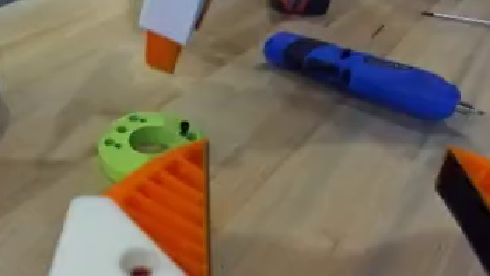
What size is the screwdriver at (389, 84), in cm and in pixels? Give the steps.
Physical span ~ 23.4 cm
Edge pixels: (265, 46), (483, 113)
Apparent span = sqrt((483 - 265)**2 + (113 - 46)**2) = 228 px
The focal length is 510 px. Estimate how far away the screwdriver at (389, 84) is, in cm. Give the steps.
Distance from the camera = focal length * physical span / apparent span = 510 * 23.4 / 228 = 52.3 cm
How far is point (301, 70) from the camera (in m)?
0.552
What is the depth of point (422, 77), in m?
0.490
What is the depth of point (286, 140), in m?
0.472
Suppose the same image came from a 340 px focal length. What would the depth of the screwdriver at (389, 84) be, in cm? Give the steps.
Distance from the camera = focal length * physical span / apparent span = 340 * 23.4 / 228 = 34.9 cm
